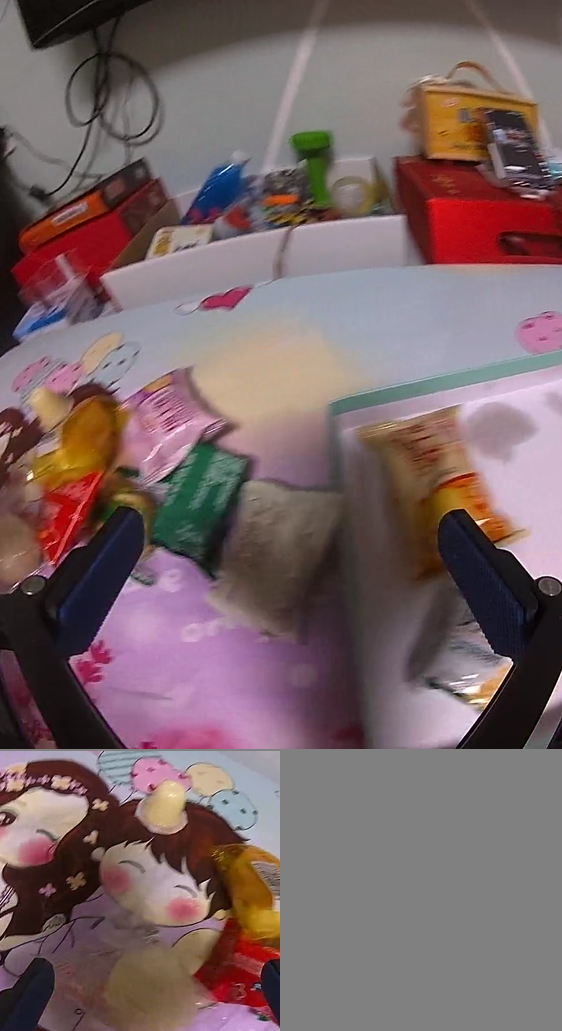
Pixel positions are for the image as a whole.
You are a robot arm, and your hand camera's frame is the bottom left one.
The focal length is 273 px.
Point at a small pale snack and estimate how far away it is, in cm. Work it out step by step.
Position in the image: (164, 806)
Edge pixels: (147, 828), (185, 793)
Span in the image = √((185 − 147)² + (828 − 793)²) = 52 px
Physical span ≈ 4.6 cm
Distance = focal length × physical span / span in the image = 273 × 4.6 / 52 = 24.1 cm
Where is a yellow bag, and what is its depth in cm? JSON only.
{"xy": [263, 887], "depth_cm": 17.8}
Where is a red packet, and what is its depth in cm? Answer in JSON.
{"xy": [250, 967], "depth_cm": 16.6}
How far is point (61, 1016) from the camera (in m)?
0.152
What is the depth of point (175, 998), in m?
0.145
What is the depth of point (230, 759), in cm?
33.7
